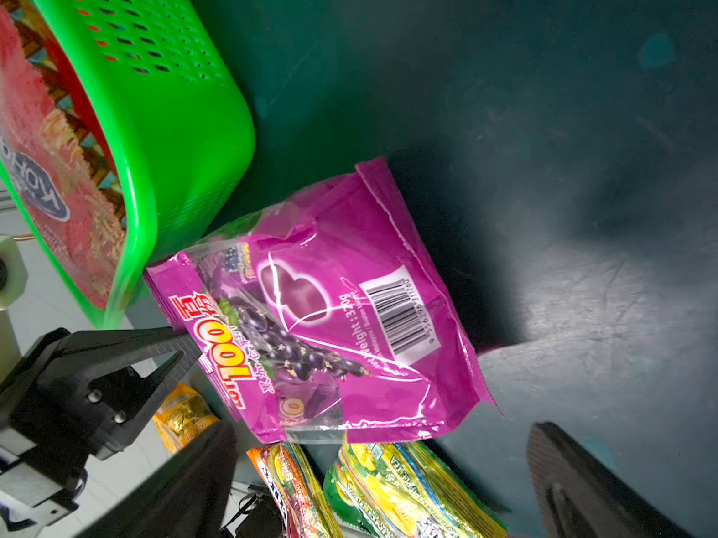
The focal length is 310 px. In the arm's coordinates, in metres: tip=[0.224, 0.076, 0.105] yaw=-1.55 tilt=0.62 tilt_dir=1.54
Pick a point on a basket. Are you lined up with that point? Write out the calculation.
Basket: at (167, 99)
Spot straight below the gripper: (451, 338)
Gap right in the picture ~ -0.154 m
Gap up in the picture ~ 0.092 m
Picture right, in the arm's axes = (cos(yaw), sin(yaw)) = (cos(-1.55), sin(-1.55)) = (0.021, -1.000)
Picture up, in the arm's axes = (-sin(yaw), cos(yaw)) = (1.000, 0.021)
Move = gap right * picture right + gap up * picture up = -0.154 * (0.021, -1.000) + 0.092 * (1.000, 0.021) = (0.089, 0.156) m
Goal = tip + move = (0.224, 0.076) + (0.089, 0.156) = (0.313, 0.232) m
Length of the move = sqrt(0.089**2 + 0.156**2) = 0.180 m
Lined up (within 0.02 m)? 0.180 >= 0.02, so no
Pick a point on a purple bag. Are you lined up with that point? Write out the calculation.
Purple bag: at (309, 299)
Spot straight below the gripper: (451, 338)
Gap right in the picture ~ -0.052 m
Gap up in the picture ~ 0.018 m
Picture right, in the arm's axes = (cos(yaw), sin(yaw)) = (cos(-1.55), sin(-1.55)) = (0.021, -1.000)
Picture up, in the arm's axes = (-sin(yaw), cos(yaw)) = (1.000, 0.021)
Move = gap right * picture right + gap up * picture up = -0.052 * (0.021, -1.000) + 0.018 * (1.000, 0.021) = (0.017, 0.052) m
Goal = tip + move = (0.224, 0.076) + (0.017, 0.052) = (0.241, 0.128) m
Length of the move = sqrt(0.017**2 + 0.052**2) = 0.055 m
Lined up (within 0.02 m)? 0.055 >= 0.02, so no
